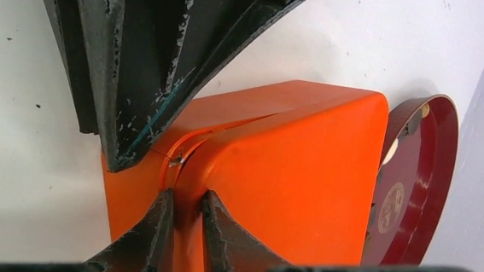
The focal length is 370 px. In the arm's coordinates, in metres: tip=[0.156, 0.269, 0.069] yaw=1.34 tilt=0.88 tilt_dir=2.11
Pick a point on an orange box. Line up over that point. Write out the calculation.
Orange box: pixel (275, 145)
Going straight down, the gripper lands at: (188, 197)
Gap right in the picture ≈ 0.047 m
Gap up in the picture ≈ 0.014 m
Picture right, in the arm's axes = (cos(yaw), sin(yaw)) = (cos(1.34), sin(1.34)) = (0.229, 0.973)
Picture up, in the arm's axes = (-sin(yaw), cos(yaw)) = (-0.973, 0.229)
Move = gap right · picture right + gap up · picture up = 0.047 · (0.229, 0.973) + 0.014 · (-0.973, 0.229) = (-0.003, 0.049) m
Target = tip + move = (0.156, 0.269) + (-0.003, 0.049) = (0.153, 0.318) m
Distance to move = √((-0.003)² + 0.049²) = 0.049 m
Already lined up (within 0.02 m)? 0.049 ≥ 0.02, so no
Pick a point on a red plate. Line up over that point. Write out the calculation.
Red plate: pixel (408, 163)
Going straight down, the gripper lands at: (188, 197)
Gap right in the picture ≈ 0.412 m
Gap up in the picture ≈ -0.094 m (measured parallel to the ground, though from here the point appears above the landing spot)
Picture right, in the arm's axes = (cos(yaw), sin(yaw)) = (cos(1.34), sin(1.34)) = (0.229, 0.973)
Picture up, in the arm's axes = (-sin(yaw), cos(yaw)) = (-0.973, 0.229)
Move = gap right · picture right + gap up · picture up = 0.412 · (0.229, 0.973) + (-0.094) · (-0.973, 0.229) = (0.186, 0.379) m
Target = tip + move = (0.156, 0.269) + (0.186, 0.379) = (0.342, 0.648) m
Distance to move = √(0.186² + 0.379²) = 0.422 m
Already lined up (within 0.02 m)? 0.422 ≥ 0.02, so no
